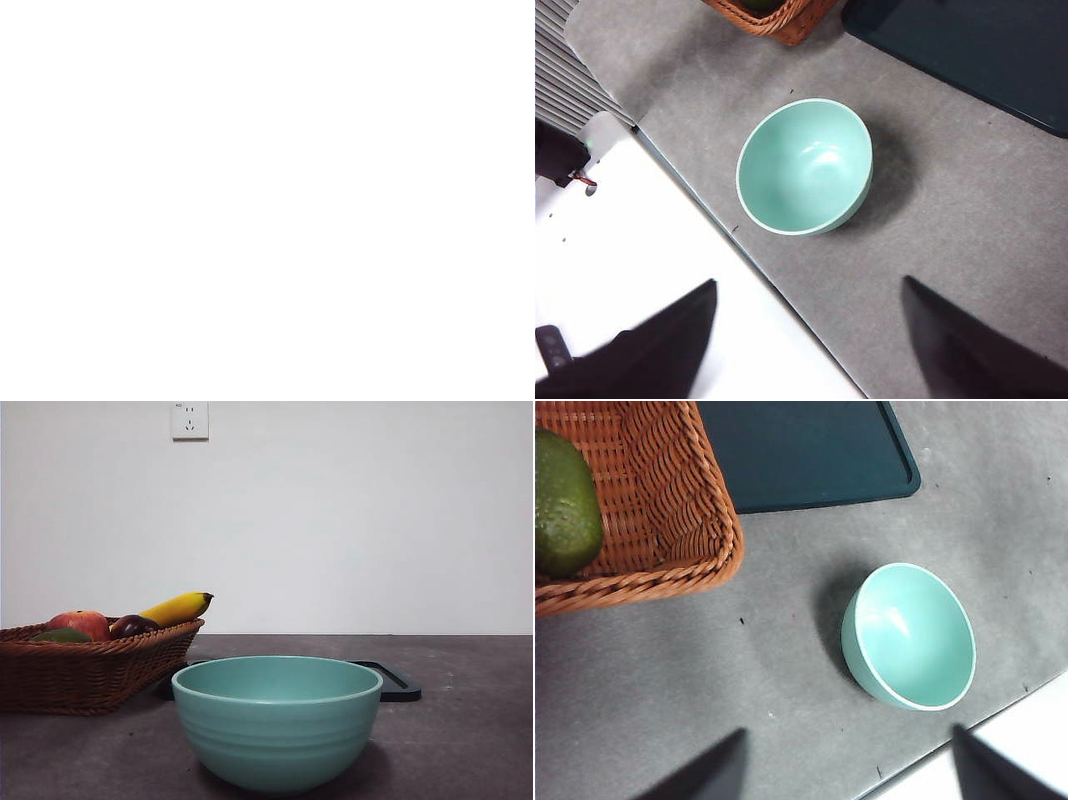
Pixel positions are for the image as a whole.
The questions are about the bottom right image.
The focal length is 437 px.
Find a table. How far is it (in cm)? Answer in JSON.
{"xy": [729, 662], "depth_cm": 30.7}
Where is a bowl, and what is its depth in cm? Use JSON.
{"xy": [911, 637], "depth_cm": 40.0}
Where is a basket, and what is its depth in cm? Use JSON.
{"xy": [681, 508], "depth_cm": 28.5}
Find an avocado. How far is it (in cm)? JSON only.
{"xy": [564, 502], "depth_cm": 22.6}
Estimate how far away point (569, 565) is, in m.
0.24
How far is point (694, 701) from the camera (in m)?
0.29
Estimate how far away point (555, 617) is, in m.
0.26
